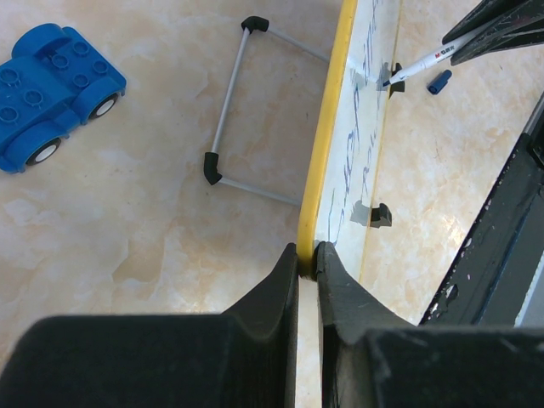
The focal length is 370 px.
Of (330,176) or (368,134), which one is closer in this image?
(330,176)

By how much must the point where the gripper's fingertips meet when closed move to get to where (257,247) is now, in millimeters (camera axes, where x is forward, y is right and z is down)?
(159, -27, 17)

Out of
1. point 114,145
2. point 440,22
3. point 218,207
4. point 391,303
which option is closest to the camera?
point 114,145

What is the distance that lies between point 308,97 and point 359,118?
0.536ft

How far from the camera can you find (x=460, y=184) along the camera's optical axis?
41.7 cm

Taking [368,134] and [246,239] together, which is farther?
[246,239]

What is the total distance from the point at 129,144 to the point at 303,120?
149 millimetres

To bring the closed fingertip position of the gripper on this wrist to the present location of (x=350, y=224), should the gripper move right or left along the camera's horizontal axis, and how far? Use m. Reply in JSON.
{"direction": "right", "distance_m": 0.031}

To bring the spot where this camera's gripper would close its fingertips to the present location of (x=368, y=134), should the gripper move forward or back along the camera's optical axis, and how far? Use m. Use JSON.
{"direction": "forward", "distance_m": 0.093}

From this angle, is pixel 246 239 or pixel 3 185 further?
pixel 246 239

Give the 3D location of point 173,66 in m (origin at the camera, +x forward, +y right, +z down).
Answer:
(0.301, -0.077, -0.109)

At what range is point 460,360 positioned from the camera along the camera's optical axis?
0.03 metres

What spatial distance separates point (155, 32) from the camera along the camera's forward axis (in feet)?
0.98

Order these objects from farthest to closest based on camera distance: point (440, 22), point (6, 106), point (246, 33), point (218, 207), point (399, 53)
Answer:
point (440, 22)
point (399, 53)
point (246, 33)
point (218, 207)
point (6, 106)

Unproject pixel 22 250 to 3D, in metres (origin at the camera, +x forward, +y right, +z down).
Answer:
(0.248, -0.157, 0.029)

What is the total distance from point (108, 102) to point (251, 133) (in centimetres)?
10.9

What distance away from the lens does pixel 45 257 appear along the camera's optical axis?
252 mm

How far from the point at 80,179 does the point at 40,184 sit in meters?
0.02

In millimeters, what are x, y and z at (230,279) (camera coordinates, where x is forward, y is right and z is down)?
(296, -32, 60)

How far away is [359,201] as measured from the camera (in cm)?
24.0

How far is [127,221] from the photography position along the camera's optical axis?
0.896ft

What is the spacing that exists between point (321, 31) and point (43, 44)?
0.24 metres

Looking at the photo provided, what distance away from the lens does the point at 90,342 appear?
1.36 inches

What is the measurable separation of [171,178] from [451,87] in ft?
1.17

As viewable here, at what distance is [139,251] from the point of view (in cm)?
27.4

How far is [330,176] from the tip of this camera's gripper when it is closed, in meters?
0.03

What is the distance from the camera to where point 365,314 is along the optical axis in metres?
0.08
